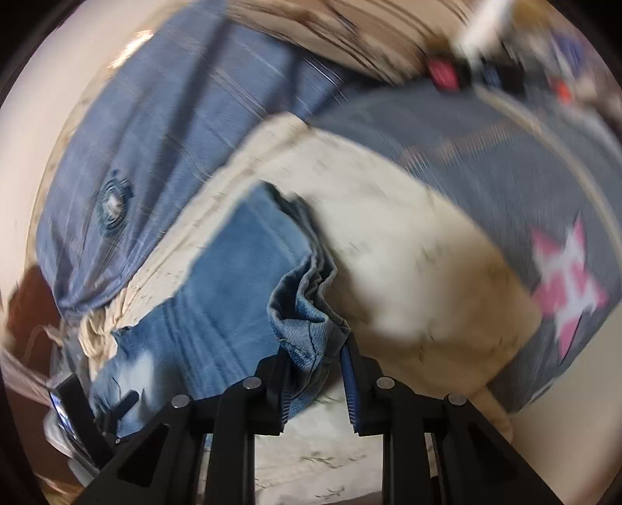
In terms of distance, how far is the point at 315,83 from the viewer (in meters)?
0.33

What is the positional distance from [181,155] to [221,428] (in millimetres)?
483

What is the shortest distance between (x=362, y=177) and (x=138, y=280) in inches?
19.66

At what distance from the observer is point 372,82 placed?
1.059 feet

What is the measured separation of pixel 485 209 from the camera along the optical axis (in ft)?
0.43

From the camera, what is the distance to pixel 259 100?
1.090 ft

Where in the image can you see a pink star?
(560, 280)

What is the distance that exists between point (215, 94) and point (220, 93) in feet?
0.04

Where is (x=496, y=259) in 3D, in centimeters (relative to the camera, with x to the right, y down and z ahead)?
(11.4, -0.9, 11.8)

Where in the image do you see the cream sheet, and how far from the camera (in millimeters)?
(408, 253), 146 millimeters

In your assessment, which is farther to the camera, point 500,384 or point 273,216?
point 273,216

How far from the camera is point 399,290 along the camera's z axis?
5.53 inches

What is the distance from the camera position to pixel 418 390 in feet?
0.38

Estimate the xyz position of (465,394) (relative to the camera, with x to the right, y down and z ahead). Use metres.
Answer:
(0.086, 0.069, 0.103)

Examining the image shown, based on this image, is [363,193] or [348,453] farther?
[363,193]

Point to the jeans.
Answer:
[233,280]

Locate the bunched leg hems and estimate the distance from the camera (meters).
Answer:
(307,311), 0.119 meters

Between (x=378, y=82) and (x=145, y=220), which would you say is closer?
(x=378, y=82)

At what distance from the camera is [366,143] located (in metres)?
0.21

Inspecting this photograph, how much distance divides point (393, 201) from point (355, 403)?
0.14 m

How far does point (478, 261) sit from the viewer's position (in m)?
0.12
